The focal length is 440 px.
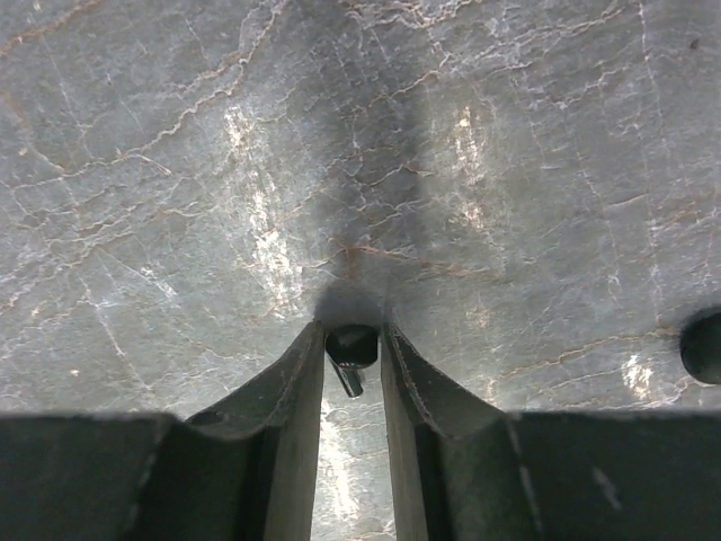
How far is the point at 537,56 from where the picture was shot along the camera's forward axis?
114 millimetres

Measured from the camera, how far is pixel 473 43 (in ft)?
0.371

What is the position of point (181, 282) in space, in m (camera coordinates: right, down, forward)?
(-0.059, 0.004, 0.148)

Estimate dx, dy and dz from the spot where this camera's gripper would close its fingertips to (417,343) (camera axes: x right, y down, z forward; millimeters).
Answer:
(22, 4, 4)

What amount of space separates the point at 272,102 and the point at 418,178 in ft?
0.153

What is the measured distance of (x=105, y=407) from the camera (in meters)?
0.174

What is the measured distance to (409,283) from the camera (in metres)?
0.144

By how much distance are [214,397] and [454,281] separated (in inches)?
3.97

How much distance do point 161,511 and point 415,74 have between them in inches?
4.48

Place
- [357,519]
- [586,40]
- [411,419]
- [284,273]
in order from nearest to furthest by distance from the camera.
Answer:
[411,419] → [586,40] → [284,273] → [357,519]

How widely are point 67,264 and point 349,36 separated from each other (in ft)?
0.385

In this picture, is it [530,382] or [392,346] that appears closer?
[392,346]

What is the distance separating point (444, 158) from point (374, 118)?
2.3 centimetres

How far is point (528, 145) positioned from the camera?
123mm

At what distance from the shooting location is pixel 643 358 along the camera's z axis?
151 millimetres

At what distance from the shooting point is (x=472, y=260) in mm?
139

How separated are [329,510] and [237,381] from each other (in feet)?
0.252

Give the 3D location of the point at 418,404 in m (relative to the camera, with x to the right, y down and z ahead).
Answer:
(0.011, 0.024, 0.081)

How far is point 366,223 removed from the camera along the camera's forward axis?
5.34 inches

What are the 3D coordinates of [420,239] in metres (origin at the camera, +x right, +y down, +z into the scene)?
(0.019, -0.010, 0.137)

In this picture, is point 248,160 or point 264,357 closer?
point 248,160

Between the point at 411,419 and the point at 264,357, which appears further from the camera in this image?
the point at 264,357

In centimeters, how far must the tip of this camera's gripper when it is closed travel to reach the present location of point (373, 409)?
3.7

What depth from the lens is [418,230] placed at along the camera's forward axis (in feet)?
0.445

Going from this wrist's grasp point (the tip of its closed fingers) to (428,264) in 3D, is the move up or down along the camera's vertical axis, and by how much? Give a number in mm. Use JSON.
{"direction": "up", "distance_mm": 23}

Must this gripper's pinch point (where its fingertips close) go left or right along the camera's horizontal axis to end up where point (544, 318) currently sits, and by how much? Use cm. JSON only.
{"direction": "right", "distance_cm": 6.4}

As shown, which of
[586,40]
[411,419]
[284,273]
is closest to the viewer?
[411,419]
